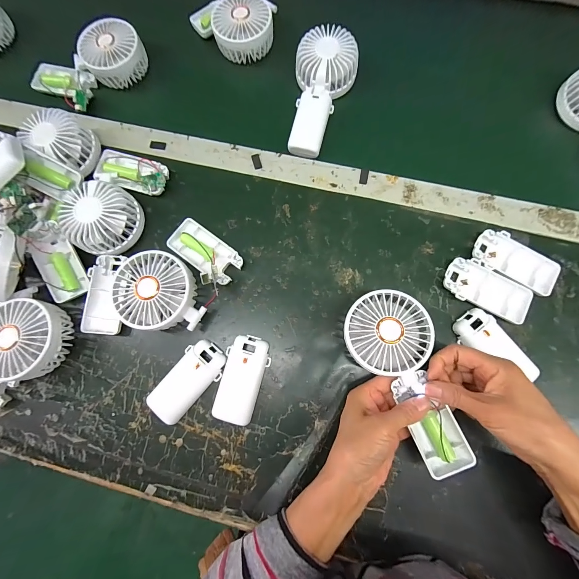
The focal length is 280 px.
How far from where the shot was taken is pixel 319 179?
14.57 inches

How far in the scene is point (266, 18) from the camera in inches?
15.88

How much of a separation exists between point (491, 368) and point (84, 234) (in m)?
0.451

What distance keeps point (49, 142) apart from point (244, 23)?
0.315 m

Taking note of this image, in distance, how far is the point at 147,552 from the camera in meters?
0.973

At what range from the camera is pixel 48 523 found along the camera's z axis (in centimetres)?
106.4

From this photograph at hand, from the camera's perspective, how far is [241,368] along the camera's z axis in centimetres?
30.8

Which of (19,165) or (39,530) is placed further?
(39,530)

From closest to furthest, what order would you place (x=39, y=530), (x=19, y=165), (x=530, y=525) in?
(x=530, y=525) → (x=19, y=165) → (x=39, y=530)

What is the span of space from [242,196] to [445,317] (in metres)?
0.297

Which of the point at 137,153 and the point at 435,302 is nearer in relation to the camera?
the point at 435,302

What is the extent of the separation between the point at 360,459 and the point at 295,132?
1.289ft

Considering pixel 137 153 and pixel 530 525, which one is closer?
pixel 530 525

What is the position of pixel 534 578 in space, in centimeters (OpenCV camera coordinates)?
(23.7, 27.9, 26.8)

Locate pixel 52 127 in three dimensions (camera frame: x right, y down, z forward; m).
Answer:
(-0.297, -0.203, 0.351)

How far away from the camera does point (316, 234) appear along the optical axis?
0.355 m

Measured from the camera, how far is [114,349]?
0.335 m

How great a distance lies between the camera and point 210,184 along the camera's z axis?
37.8 centimetres

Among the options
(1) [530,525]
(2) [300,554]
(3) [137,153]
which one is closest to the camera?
(2) [300,554]

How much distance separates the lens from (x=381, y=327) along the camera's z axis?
28.4cm

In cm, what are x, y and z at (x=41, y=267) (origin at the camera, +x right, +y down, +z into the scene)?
(-29.9, -2.6, 33.8)

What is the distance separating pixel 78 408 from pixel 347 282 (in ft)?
1.142

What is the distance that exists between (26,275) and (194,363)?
0.253 metres
